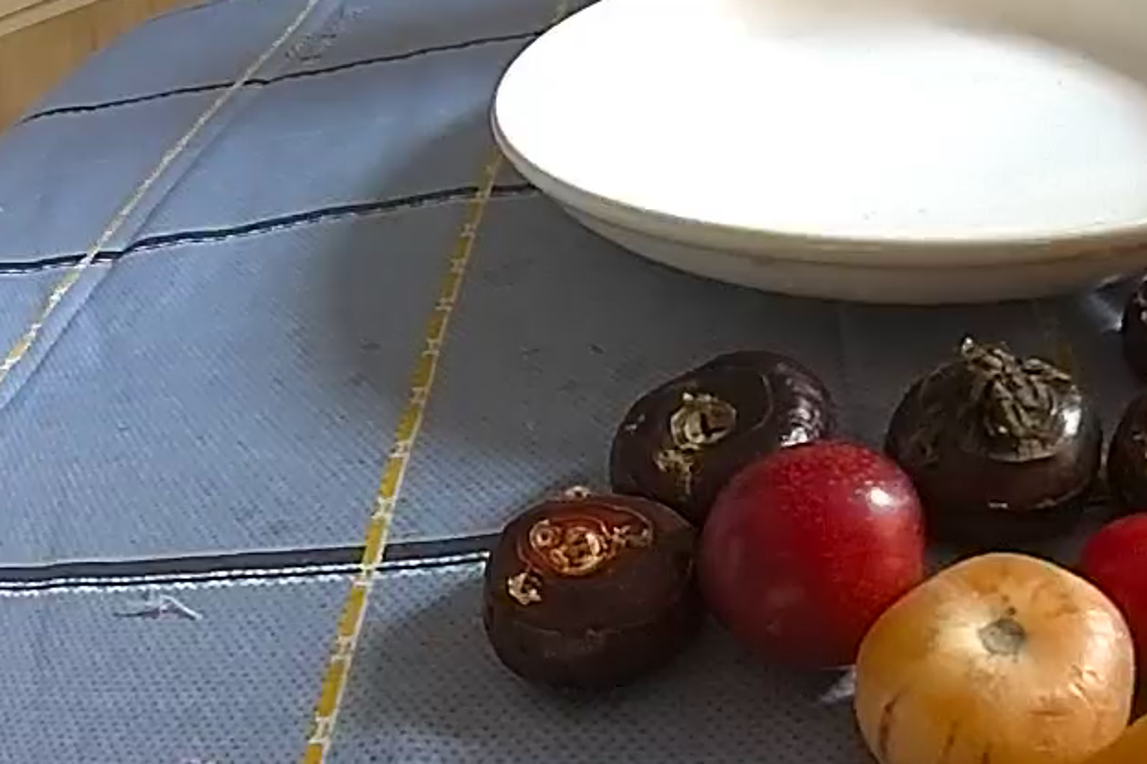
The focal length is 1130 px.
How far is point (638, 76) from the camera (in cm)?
38.0
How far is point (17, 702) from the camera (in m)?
0.208
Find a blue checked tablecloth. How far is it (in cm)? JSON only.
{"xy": [37, 395], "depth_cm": 30.1}
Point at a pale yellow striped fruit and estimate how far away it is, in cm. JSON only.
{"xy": [993, 689], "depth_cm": 15.3}
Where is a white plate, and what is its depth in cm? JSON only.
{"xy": [919, 120], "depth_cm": 35.0}
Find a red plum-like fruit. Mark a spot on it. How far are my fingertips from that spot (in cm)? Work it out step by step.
Where the fingertips would meet: pixel (715, 758), depth ≈ 13.1 cm
Red plum-like fruit: pixel (813, 551), depth ≈ 17.9 cm
Forward = object depth − fingertip depth = 17.9 − 13.1 = 4.8 cm
Right of the fingertips ≈ 1.5 cm
Down from the fingertips ≈ -2.1 cm
Straight-line distance = √(forward² + right² + down²) = √(4.8² + 1.5² + (-2.1)²) = 5.4 cm
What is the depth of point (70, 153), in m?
0.456
